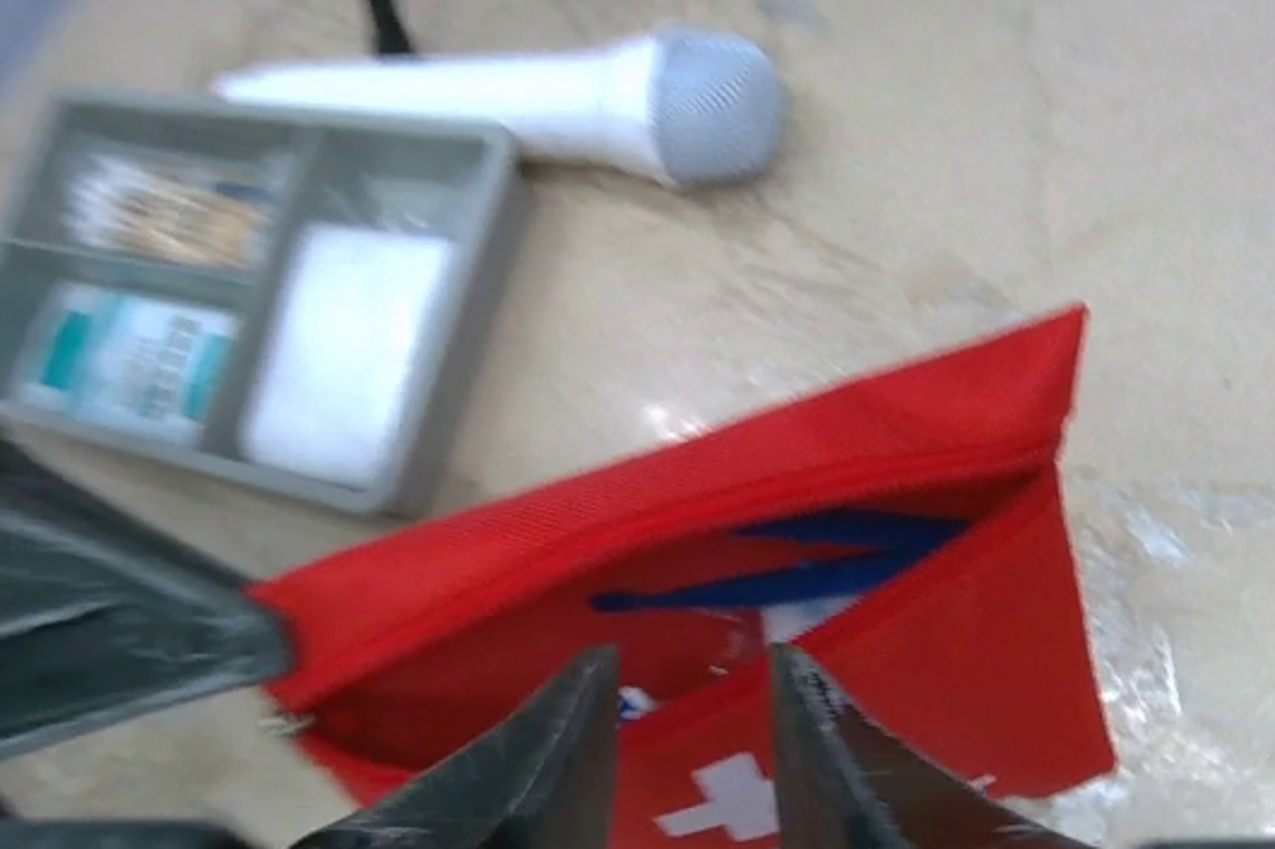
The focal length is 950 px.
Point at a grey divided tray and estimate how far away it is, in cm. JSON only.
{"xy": [126, 316], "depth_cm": 39.1}
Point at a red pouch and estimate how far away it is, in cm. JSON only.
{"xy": [429, 628], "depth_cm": 18.7}
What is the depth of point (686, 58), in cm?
29.3
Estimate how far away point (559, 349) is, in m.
0.338
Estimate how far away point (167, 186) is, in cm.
39.7
